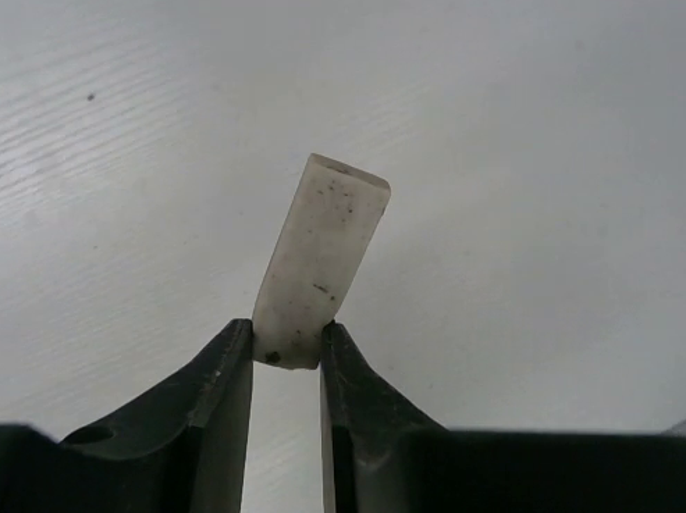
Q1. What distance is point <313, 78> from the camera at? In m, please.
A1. It's roughly 0.27 metres from the lens.

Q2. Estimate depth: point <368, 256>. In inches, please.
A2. That's 11 inches.

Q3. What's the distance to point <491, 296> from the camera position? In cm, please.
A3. Estimated at 29 centimetres.

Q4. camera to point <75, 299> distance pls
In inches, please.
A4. That's 10 inches.

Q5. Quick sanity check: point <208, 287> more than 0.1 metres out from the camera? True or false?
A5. true

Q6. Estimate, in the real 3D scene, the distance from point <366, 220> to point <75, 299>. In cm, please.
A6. Around 17 centimetres, point to point.

